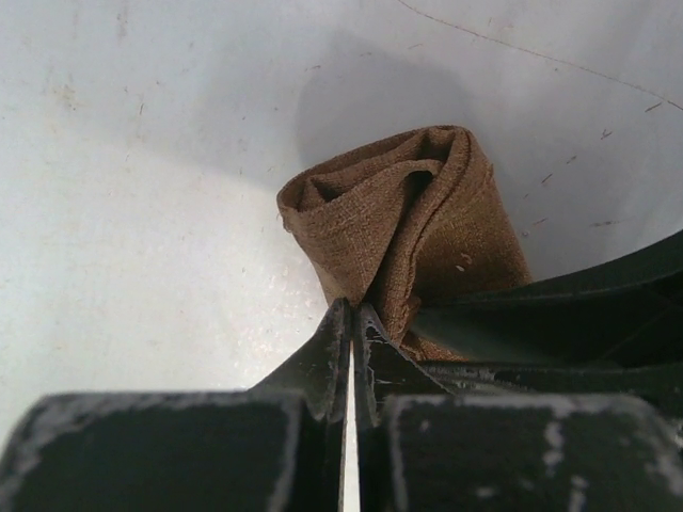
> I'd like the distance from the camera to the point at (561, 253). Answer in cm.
19.1 centimeters
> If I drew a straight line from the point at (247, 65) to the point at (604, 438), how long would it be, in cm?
15.0 centimeters
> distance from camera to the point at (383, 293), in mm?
145 millimeters
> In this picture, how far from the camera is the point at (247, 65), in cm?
15.1 centimeters
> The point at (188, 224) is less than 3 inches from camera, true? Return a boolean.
False
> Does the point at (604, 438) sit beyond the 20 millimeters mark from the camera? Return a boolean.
True
